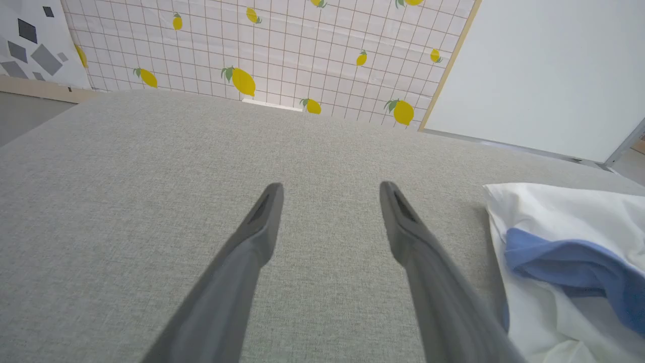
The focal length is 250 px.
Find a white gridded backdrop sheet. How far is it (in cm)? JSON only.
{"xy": [302, 50], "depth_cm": 81.4}
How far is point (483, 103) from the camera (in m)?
1.068
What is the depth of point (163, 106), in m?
0.366
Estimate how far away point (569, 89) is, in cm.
101.5
